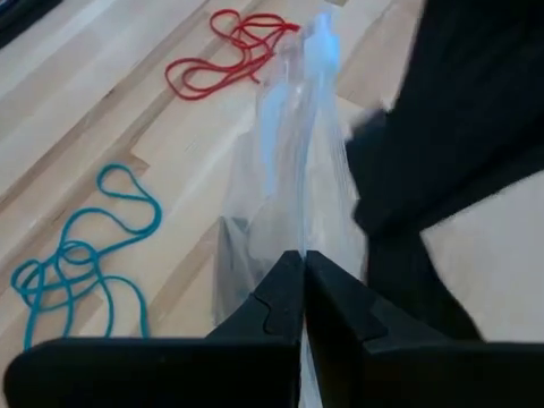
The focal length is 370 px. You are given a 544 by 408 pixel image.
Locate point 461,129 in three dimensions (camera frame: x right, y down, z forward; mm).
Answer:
(47, -18, 92)

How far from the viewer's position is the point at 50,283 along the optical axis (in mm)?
250

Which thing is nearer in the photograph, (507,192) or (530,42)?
(530,42)

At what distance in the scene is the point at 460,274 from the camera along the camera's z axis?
0.810 ft

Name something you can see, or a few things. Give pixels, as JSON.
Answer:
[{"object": "clear bag", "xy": [298, 231]}]

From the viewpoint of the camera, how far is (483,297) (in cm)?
23.9

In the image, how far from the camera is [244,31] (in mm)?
361

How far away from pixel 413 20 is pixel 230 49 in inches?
7.11

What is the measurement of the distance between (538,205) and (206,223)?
0.240m

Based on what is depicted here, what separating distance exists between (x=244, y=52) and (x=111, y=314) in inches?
10.05

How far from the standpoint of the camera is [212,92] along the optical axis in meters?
0.327

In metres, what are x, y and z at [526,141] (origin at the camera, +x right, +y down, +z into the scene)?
(0.065, -0.016, 0.096)

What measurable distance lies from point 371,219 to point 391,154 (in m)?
0.020

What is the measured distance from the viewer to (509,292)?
0.240 meters

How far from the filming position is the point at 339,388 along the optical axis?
6.1cm

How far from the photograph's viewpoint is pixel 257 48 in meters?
0.350
